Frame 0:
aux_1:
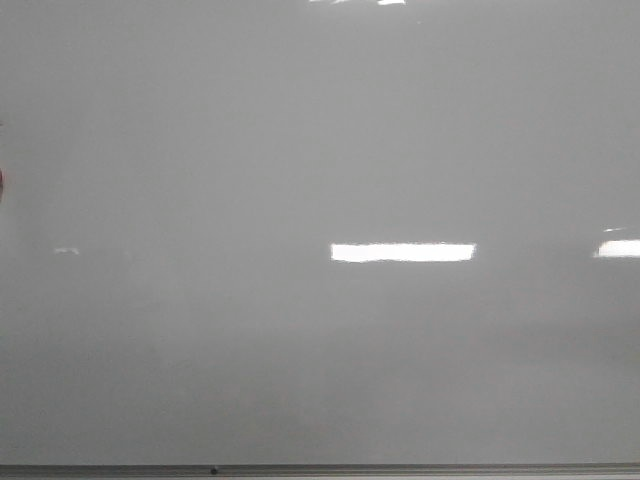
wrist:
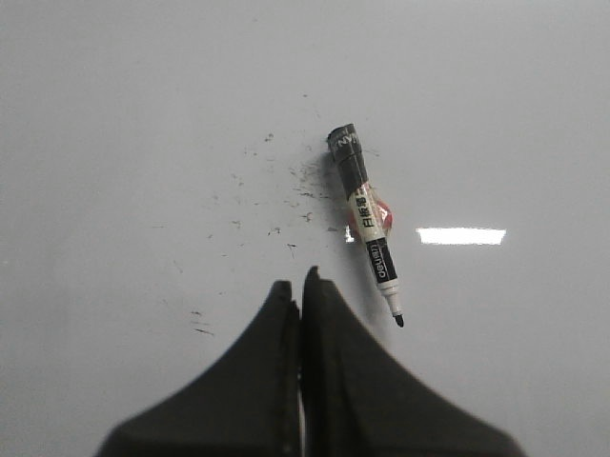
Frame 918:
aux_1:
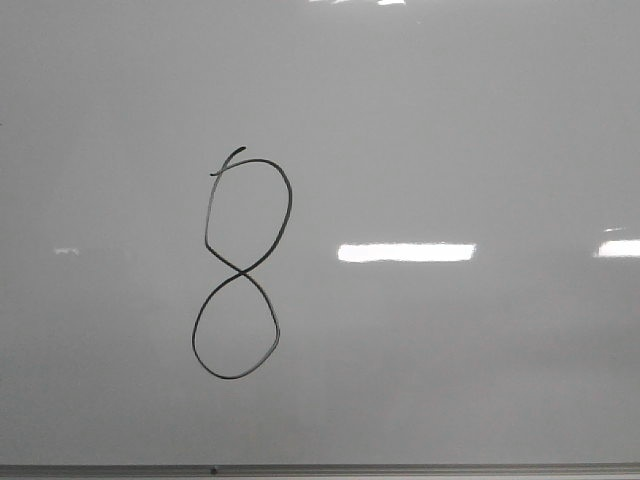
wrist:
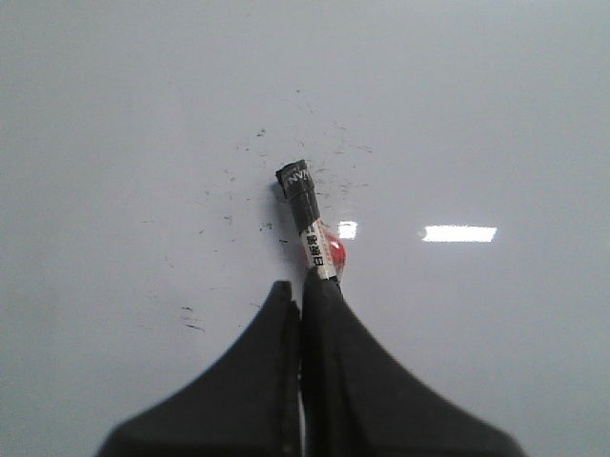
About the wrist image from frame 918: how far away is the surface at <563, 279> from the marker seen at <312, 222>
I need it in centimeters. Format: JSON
{"result_cm": 18.5}
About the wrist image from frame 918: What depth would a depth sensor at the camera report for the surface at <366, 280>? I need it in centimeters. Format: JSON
{"result_cm": 33.3}
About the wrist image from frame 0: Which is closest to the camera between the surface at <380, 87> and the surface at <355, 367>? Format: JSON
{"result": "surface at <355, 367>"}
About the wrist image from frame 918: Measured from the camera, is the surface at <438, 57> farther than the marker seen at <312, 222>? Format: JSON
{"result": true}
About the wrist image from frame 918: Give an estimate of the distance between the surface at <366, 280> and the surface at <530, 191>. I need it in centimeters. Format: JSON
{"result_cm": 13.4}
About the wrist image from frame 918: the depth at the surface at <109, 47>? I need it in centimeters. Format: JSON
{"result_cm": 34.8}
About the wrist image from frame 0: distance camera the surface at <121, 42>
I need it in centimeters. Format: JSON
{"result_cm": 35.4}
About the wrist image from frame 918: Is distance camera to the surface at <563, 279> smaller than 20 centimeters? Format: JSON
{"result": false}
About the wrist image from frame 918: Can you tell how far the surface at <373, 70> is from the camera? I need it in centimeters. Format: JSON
{"result_cm": 34.9}
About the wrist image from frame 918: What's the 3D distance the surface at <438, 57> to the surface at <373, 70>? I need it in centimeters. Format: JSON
{"result_cm": 5.0}
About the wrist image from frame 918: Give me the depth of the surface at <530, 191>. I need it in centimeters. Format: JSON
{"result_cm": 33.9}
